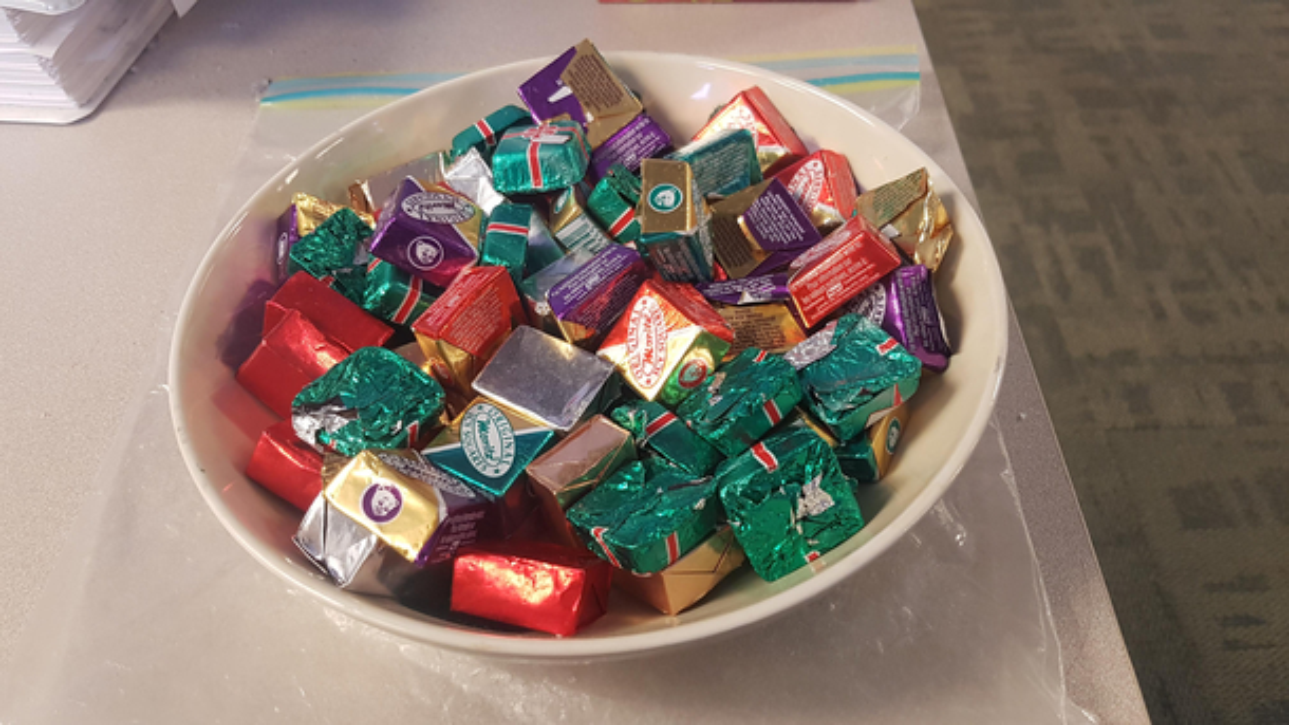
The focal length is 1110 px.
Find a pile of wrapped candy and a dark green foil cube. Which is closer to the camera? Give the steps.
Pile of wrapped candy: pixel (592, 358), depth: about 26.3 cm
Dark green foil cube: pixel (789, 502), depth: about 23.2 cm
Depths: 23.2 < 26.3
Closer to the camera: dark green foil cube
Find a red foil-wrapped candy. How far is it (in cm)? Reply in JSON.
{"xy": [531, 584], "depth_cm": 23.2}
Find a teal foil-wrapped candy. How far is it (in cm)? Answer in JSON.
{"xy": [647, 516], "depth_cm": 23.4}
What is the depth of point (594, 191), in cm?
29.3
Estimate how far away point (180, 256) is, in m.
0.37
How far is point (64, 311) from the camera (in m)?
0.35
